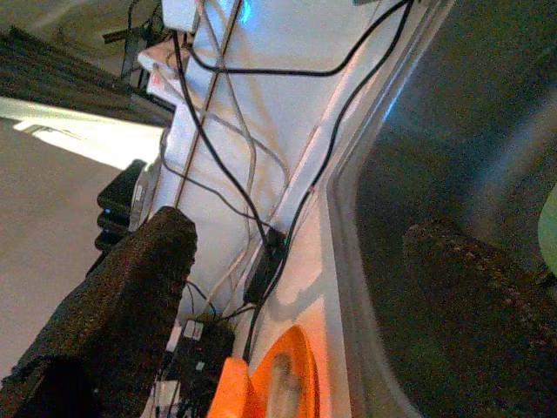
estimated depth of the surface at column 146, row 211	57.6 cm.
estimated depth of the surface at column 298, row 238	55.0 cm.
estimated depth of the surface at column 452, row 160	41.2 cm.
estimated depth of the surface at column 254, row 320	57.5 cm.
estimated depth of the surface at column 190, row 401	67.1 cm.
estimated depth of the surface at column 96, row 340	5.9 cm.
